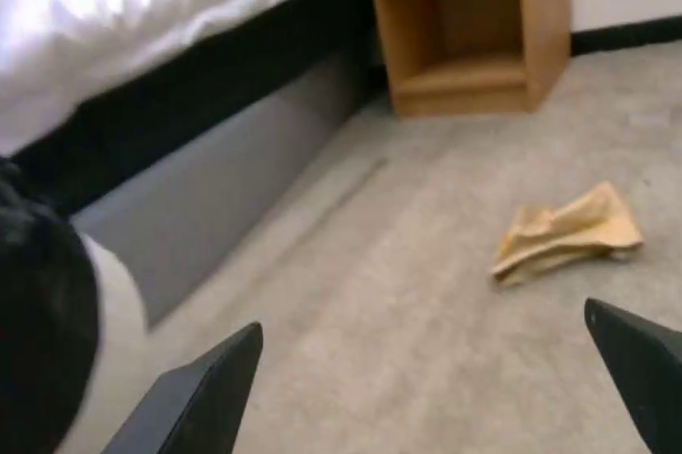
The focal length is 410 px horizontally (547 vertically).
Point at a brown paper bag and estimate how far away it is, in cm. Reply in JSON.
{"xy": [545, 238], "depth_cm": 51.8}
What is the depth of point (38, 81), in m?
0.55
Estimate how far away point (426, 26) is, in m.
1.16
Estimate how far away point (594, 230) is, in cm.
51.0
